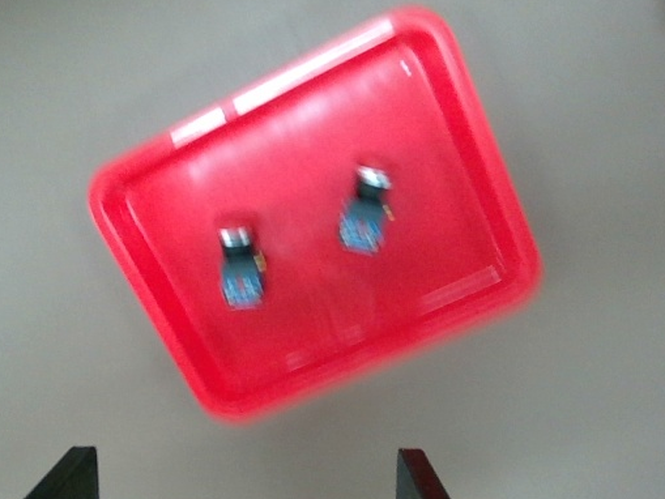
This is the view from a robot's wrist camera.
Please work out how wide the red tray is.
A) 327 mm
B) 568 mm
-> A
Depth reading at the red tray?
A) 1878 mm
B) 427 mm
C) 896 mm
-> B
